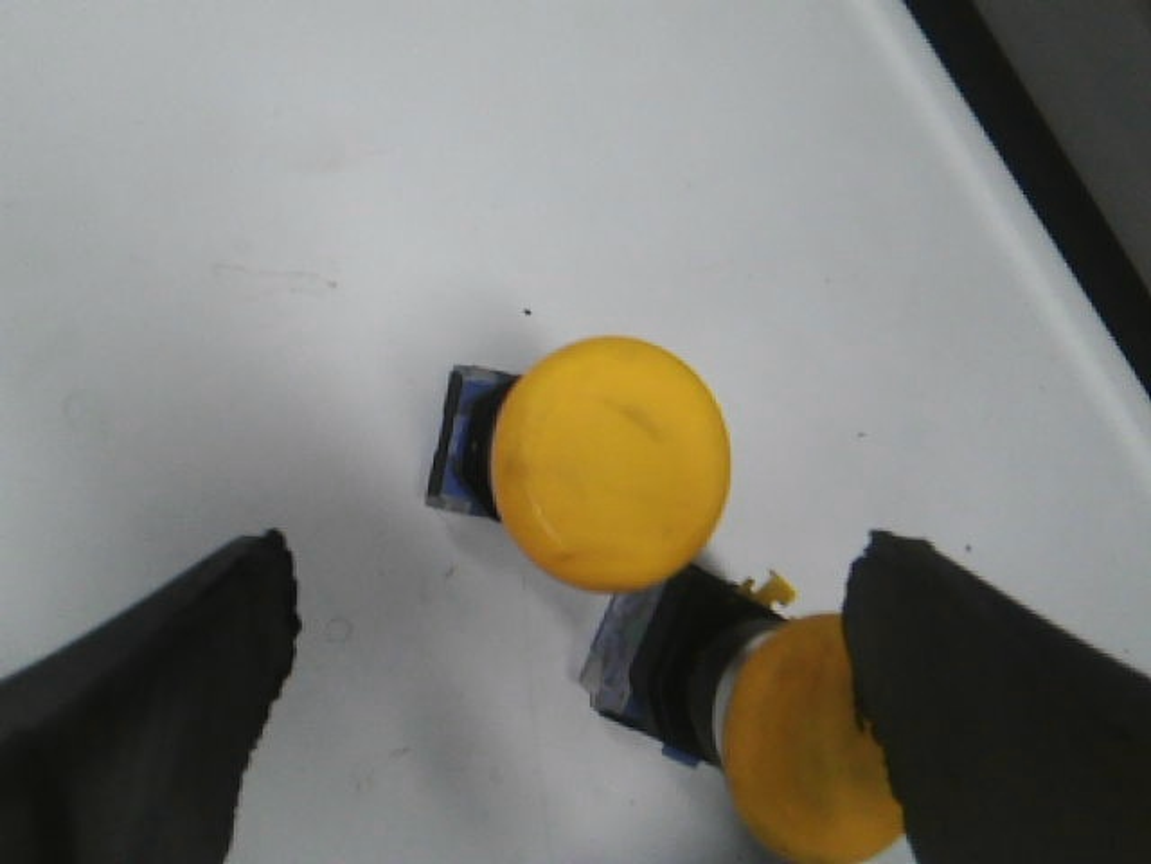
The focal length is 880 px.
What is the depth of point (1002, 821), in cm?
8.3
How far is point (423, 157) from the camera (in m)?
0.203
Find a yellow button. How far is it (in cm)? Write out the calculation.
Position in the image: (608, 445)
Endpoints: (610, 337), (610, 589)
Span in the image = 589 − 337 = 252 px
Physical span ≈ 3.9 cm
Distance from the camera = focal length × physical span ÷ span in the image = 880 × 3.9 ÷ 252 = 13.6 cm
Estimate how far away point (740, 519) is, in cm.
22.3
